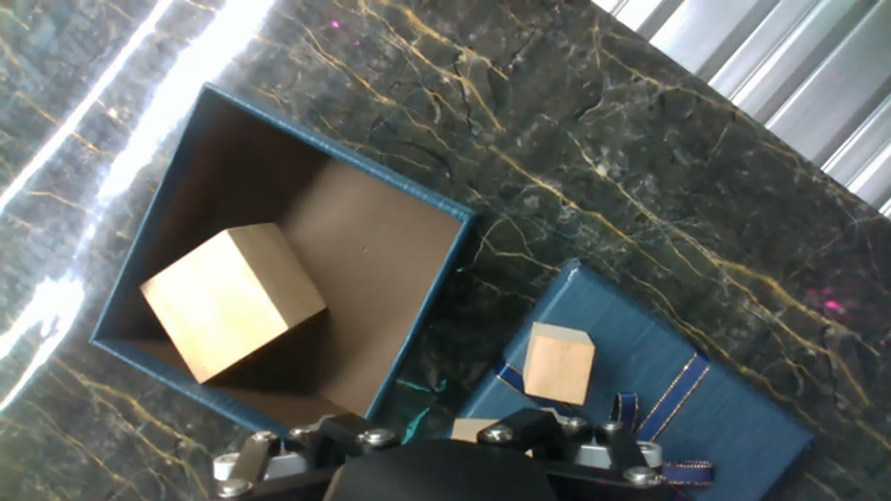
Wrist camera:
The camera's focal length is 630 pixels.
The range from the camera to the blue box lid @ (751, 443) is 326 millimetres.
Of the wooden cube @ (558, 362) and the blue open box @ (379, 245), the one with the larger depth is the blue open box.
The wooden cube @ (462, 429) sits 341 millimetres from the camera.
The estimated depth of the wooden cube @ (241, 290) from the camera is 319 millimetres.
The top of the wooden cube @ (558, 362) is 63 millimetres above the table.
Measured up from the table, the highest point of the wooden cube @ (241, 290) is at 61 millimetres.
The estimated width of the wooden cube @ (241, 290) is 79 millimetres.
